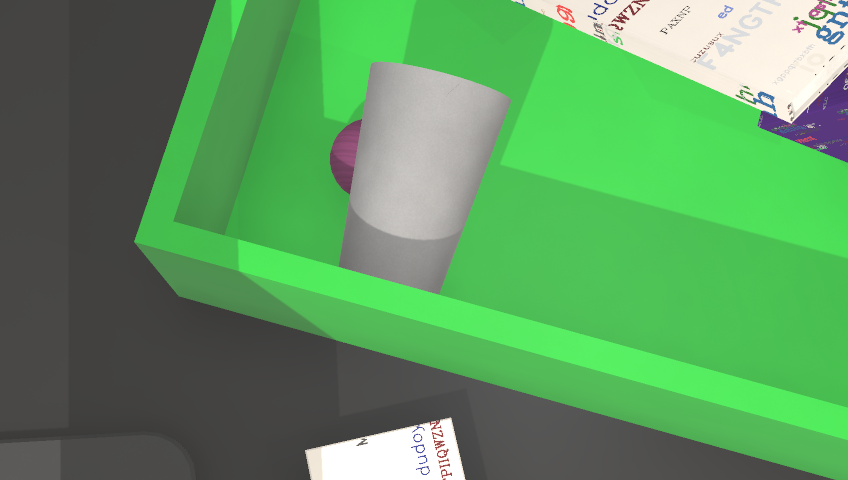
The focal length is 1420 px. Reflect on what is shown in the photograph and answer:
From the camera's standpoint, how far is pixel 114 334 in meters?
0.737

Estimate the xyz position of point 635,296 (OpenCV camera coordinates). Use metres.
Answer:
(0.110, 0.029, 0.740)

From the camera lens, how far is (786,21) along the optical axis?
61.4 centimetres

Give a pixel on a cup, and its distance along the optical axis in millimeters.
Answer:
(417, 172), 658 millimeters

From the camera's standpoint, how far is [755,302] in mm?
739

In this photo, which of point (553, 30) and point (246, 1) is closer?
point (246, 1)

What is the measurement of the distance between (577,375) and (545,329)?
35 mm

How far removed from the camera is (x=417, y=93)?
65.7cm

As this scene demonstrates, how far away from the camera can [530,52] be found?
77.2 cm

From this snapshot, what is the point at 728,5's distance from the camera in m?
0.634

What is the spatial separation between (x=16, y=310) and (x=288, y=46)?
0.660 ft

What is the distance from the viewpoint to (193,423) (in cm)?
72.6

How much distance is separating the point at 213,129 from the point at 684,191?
0.256 metres

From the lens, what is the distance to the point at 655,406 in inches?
25.96

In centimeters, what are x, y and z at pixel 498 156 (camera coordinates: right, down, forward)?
(4.0, -4.5, 75.8)

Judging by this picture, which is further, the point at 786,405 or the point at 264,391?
the point at 264,391

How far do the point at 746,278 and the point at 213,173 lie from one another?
0.923ft

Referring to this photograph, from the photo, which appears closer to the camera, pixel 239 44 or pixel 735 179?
pixel 239 44
